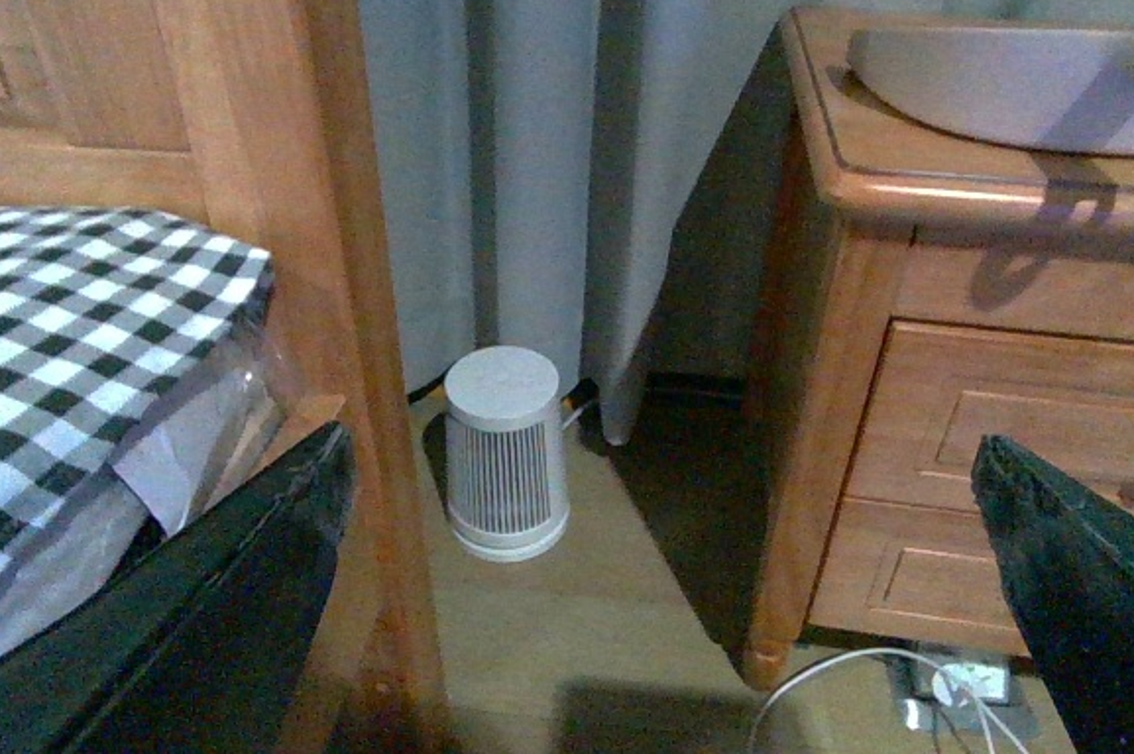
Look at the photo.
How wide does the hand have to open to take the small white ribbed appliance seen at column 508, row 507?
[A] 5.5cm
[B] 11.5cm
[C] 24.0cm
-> [B] 11.5cm
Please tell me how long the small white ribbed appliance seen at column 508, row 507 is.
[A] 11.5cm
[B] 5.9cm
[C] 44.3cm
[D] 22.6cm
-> [D] 22.6cm
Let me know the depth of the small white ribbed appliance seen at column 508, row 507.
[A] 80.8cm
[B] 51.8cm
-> [A] 80.8cm
